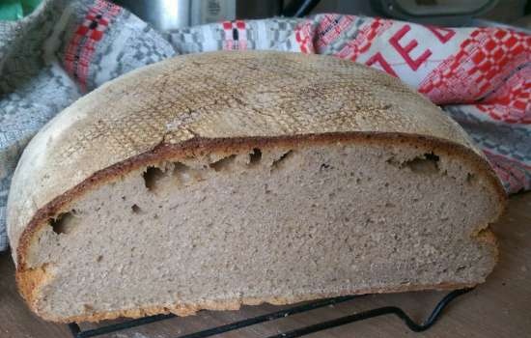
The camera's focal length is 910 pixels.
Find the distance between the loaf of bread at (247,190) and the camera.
Close to 442 mm.
